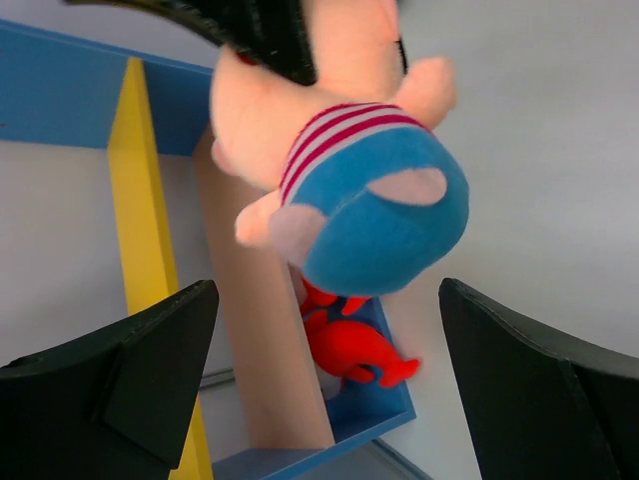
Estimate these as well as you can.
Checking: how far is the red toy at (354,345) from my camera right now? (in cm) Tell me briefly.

49.1 centimeters.

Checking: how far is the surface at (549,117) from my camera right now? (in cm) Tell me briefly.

35.3 centimeters.

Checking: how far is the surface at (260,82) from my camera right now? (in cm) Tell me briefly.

18.8 centimeters.

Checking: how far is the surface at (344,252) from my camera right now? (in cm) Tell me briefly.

15.2 centimeters.

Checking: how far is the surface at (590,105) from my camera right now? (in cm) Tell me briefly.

32.8 centimeters.

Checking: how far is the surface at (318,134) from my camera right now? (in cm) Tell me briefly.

16.9 centimeters.

